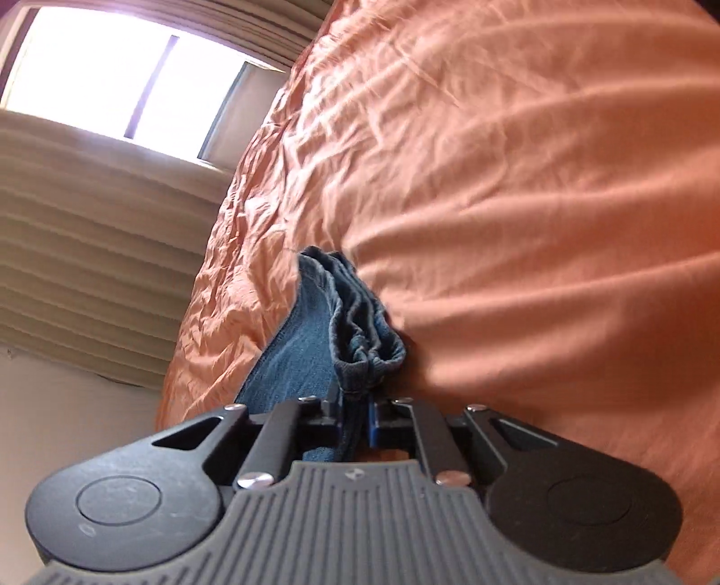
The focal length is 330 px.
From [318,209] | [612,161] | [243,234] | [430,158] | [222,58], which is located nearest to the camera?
[612,161]

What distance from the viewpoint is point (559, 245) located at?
0.106 metres

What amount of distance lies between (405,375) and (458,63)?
0.196 m

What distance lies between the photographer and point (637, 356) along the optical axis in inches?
2.89

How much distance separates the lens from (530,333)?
0.108 metres

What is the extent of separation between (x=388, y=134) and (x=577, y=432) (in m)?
0.229

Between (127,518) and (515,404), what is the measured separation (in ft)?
0.385

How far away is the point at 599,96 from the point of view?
9.2 cm

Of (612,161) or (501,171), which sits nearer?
(612,161)

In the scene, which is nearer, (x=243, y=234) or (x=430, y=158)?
(x=430, y=158)

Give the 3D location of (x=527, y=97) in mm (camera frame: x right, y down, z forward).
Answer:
(82, -101, 126)

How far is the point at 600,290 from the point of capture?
0.089m

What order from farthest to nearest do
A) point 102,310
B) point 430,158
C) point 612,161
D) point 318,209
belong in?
point 102,310
point 318,209
point 430,158
point 612,161

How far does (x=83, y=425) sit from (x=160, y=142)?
157.3 centimetres

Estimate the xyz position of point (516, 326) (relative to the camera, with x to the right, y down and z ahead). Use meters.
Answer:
(0.057, 0.008, 0.114)

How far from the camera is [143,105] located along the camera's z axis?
116.1cm

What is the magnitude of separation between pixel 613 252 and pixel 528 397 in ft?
0.189

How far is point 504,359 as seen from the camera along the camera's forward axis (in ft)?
0.377

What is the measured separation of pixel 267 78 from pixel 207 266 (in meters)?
1.072

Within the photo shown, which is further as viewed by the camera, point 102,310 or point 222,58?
point 102,310

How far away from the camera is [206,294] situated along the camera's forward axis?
0.699 meters

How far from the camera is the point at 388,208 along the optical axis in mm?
208

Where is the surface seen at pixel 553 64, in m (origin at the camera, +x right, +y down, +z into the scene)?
(0.094, -0.117, 0.112)
